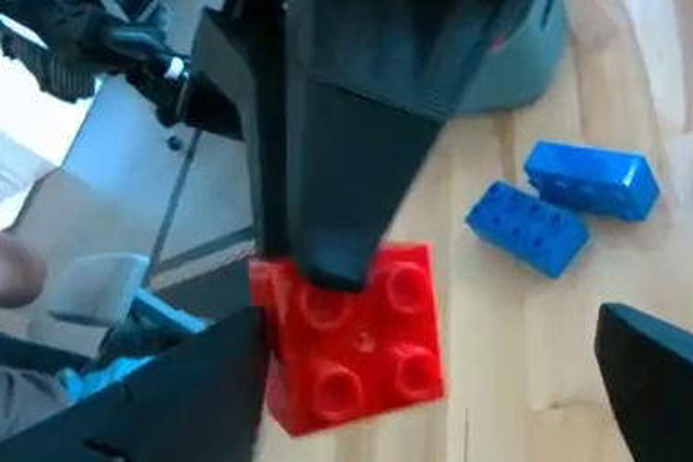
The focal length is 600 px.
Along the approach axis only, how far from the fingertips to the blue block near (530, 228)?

20.2 centimeters

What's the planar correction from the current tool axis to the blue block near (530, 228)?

6.2 centimeters to the right, then 5.2 centimeters down

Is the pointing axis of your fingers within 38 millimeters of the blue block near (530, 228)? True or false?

false

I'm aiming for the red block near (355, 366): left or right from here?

left

